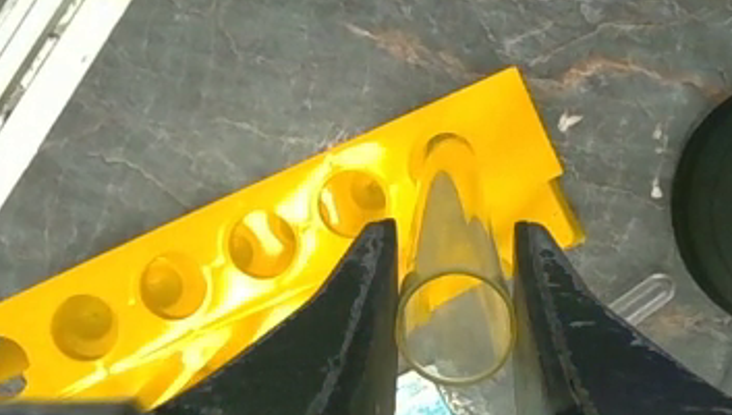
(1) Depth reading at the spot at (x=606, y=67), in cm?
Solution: 36.9 centimetres.
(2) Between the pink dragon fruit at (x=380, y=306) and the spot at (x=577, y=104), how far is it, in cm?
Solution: Not visible.
